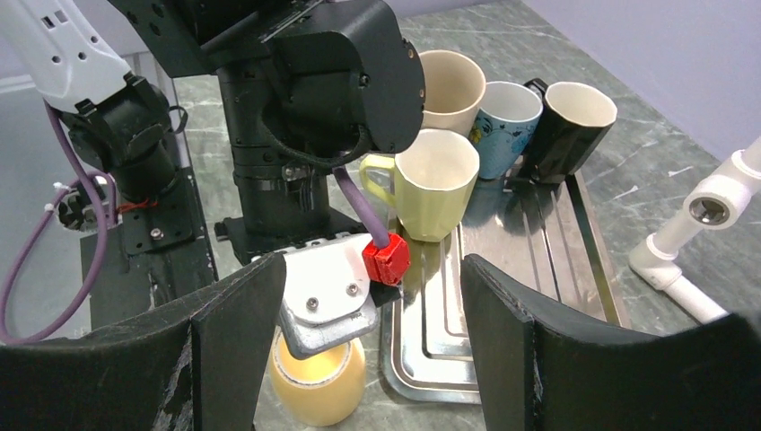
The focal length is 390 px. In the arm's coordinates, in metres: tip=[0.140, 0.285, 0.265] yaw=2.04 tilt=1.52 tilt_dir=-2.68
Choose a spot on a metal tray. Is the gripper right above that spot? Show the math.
Metal tray: pixel (527, 226)
Going straight down, the gripper lands at: (371, 308)
Offset right in the image ≈ 0.190 m
Offset up in the image ≈ 0.202 m
Image right, in the arm's axes = (cos(yaw), sin(yaw)) = (cos(2.04), sin(2.04)) = (-0.452, 0.892)
Image up, in the arm's axes = (-sin(yaw), cos(yaw)) = (-0.892, -0.452)
Move = offset right × image right + offset up × image up = 0.190 × (-0.452, 0.892) + 0.202 × (-0.892, -0.452) = (-0.266, 0.078) m
New position = tip + move = (0.140, 0.285) + (-0.266, 0.078) = (-0.126, 0.363) m
Length of the move = √((-0.266)² + 0.078²) = 0.277 m
Lined up (within 0.02 m)? 0.277 ≥ 0.02, so no
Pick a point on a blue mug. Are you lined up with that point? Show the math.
Blue mug: pixel (498, 118)
Going straight down, the gripper lands at: (371, 308)
Offset right in the image ≈ 0.135 m
Offset up in the image ≈ 0.267 m
Image right, in the arm's axes = (cos(yaw), sin(yaw)) = (cos(2.04), sin(2.04)) = (-0.452, 0.892)
Image up, in the arm's axes = (-sin(yaw), cos(yaw)) = (-0.892, -0.452)
Move = offset right × image right + offset up × image up = 0.135 × (-0.452, 0.892) + 0.267 × (-0.892, -0.452) = (-0.299, 0.000) m
New position = tip + move = (0.140, 0.285) + (-0.299, 0.000) = (-0.159, 0.285) m
Length of the move = √((-0.299)² + 0.000²) = 0.299 m
Lined up (within 0.02 m)? 0.299 ≥ 0.02, so no
